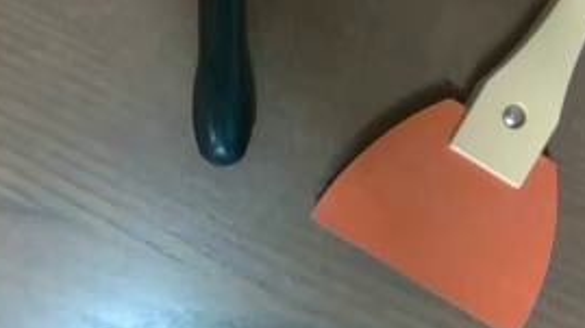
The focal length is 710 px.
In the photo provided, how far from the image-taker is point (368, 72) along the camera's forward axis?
0.975 ft

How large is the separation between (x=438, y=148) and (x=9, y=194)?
176mm

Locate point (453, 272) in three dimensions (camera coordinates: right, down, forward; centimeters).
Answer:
(6.4, 4.4, 28.8)

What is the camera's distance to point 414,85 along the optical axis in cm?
29.9

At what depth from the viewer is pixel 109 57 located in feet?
0.947

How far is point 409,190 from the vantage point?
28.5 centimetres

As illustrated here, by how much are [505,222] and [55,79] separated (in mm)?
192

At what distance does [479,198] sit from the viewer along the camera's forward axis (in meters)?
0.287

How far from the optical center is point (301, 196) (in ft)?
0.970

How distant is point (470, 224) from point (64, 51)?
7.08 inches

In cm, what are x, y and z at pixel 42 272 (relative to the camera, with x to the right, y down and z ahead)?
(-10.4, 4.5, 28.7)

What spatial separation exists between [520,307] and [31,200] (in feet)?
0.672

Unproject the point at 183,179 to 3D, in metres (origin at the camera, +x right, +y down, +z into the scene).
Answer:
(-0.046, 0.006, 0.292)

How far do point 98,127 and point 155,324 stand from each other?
0.086m

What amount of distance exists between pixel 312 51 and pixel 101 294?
0.134 metres

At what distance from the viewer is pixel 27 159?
0.940 feet

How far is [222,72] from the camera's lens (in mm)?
275

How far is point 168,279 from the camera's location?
29.2 centimetres
